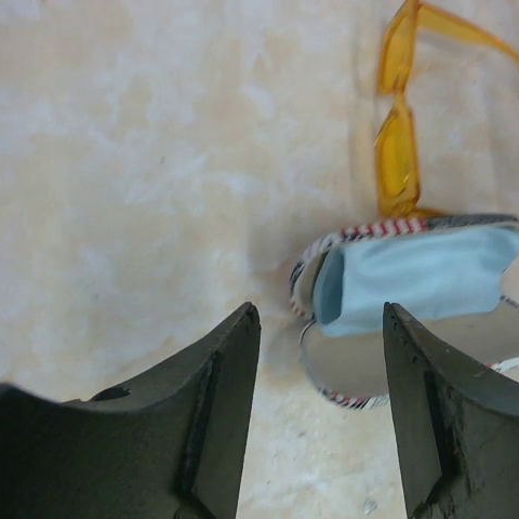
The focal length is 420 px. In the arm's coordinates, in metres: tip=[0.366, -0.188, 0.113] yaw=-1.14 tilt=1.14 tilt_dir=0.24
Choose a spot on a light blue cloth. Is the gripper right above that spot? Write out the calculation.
Light blue cloth: pixel (441, 275)
Spot straight below the gripper: (257, 331)
Offset right in the image ≈ 0.110 m
Offset up in the image ≈ 0.035 m
Image right, in the arm's axes = (cos(yaw), sin(yaw)) = (cos(-1.14), sin(-1.14)) = (0.418, -0.909)
Image up, in the arm's axes = (-sin(yaw), cos(yaw)) = (0.909, 0.418)
Move = offset right × image right + offset up × image up = 0.110 × (0.418, -0.909) + 0.035 × (0.909, 0.418) = (0.078, -0.085) m
Target = tip + move = (0.366, -0.188) + (0.078, -0.085) = (0.444, -0.273) m
Distance to move = √(0.078² + (-0.085)²) = 0.115 m
Lined up (within 0.02 m)? 0.115 ≥ 0.02, so no
